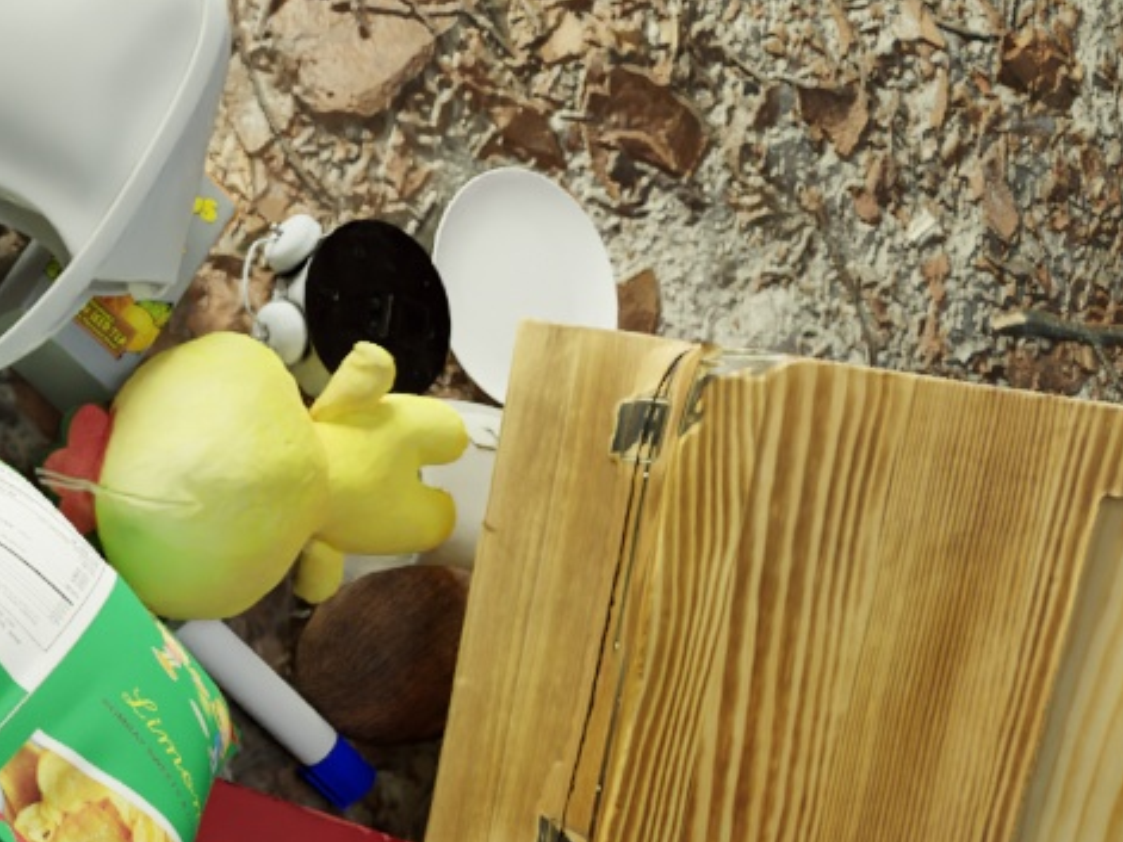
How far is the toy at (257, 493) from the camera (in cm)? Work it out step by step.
Opposite edges: (49, 460), (458, 460)
Actual size ≈ 18.8 cm
Size in pixels = 458 − 49 = 409 px
Focal length ≈ 2190 px
Depth = focal length × actual size / size in pixels = 2190 × 18.8 / 409 = 100.7 cm
